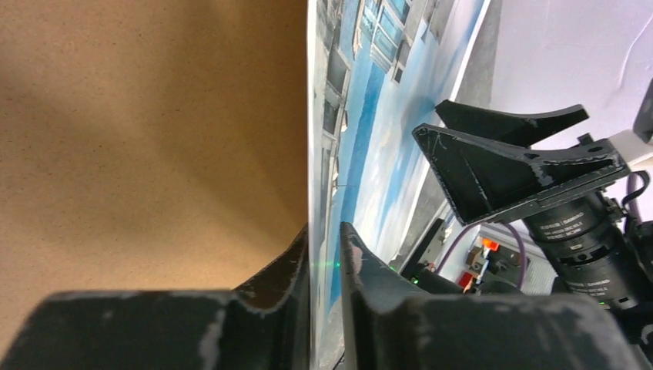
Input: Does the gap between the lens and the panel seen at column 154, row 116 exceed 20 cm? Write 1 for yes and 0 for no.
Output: 0
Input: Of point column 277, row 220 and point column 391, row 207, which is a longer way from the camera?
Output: point column 391, row 207
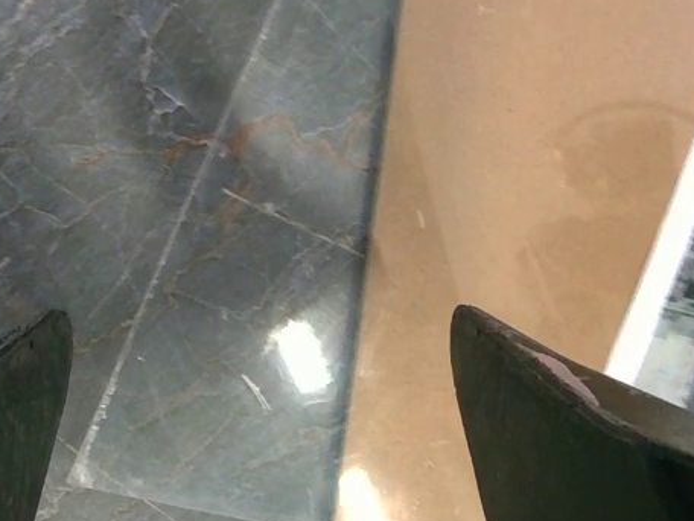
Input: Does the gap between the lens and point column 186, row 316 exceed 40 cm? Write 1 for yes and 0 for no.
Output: 0
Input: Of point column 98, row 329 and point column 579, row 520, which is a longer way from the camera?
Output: point column 98, row 329
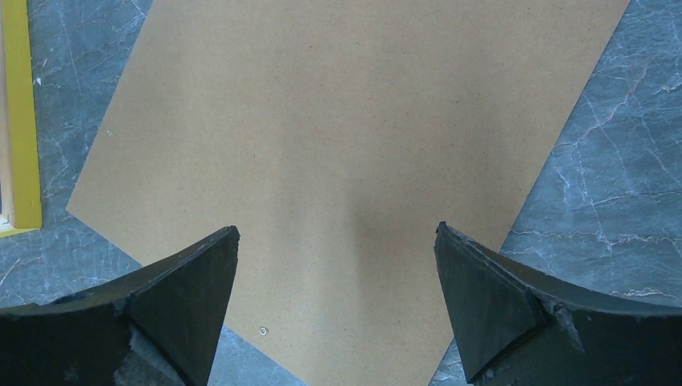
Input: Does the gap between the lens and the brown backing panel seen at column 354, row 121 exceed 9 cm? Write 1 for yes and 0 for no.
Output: 1
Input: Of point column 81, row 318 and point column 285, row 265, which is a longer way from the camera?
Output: point column 285, row 265
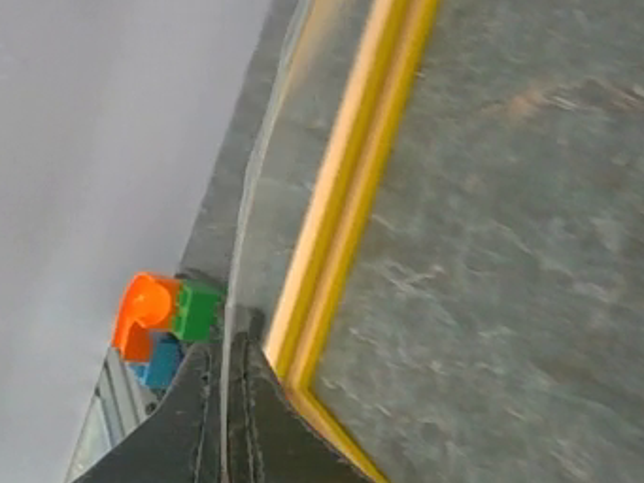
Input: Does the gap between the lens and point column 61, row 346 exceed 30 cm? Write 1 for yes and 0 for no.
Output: 1
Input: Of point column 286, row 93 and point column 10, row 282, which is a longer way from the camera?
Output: point column 10, row 282
